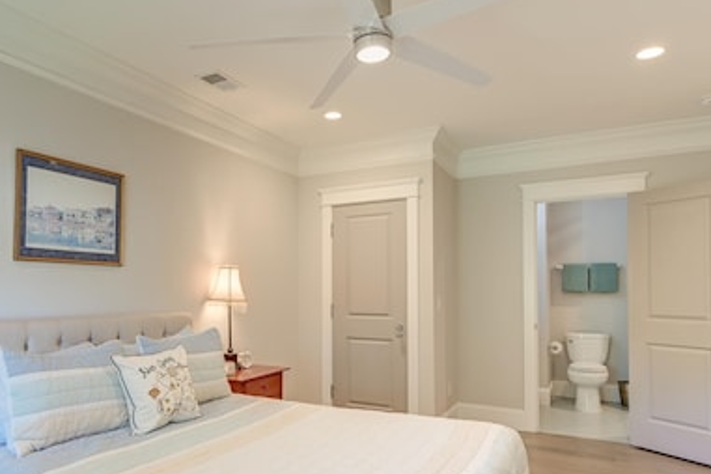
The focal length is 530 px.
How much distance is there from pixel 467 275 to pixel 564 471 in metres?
1.95

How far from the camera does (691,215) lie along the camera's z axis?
4.28 metres

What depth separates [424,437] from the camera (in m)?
2.18

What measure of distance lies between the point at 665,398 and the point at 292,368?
2.99m

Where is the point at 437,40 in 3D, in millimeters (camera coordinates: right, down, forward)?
(404, -1006, 2907)

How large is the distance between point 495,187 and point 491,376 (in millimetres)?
1748

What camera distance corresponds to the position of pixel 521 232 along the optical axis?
4.95 metres

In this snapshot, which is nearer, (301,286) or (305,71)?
(305,71)

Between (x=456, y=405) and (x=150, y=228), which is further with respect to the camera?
(x=456, y=405)

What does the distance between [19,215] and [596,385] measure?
5.51 meters

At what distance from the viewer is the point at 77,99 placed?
2.87m

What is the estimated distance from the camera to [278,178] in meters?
4.74

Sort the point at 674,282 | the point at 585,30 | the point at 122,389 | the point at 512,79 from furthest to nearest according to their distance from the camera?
the point at 674,282
the point at 512,79
the point at 585,30
the point at 122,389

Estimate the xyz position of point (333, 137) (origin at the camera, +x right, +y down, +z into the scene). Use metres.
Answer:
(-0.22, -0.82, 4.55)

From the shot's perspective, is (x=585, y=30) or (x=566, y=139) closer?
(x=585, y=30)

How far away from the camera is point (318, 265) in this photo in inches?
191

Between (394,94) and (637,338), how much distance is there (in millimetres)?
2775

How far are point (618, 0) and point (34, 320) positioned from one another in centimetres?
315

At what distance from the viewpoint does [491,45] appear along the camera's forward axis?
119 inches

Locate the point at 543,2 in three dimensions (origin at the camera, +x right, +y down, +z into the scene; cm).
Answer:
(84, -105, 263)

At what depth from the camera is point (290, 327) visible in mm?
4707

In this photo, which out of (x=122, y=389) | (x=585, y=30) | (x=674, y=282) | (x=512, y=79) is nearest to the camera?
(x=122, y=389)

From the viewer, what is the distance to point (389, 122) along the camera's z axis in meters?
4.21
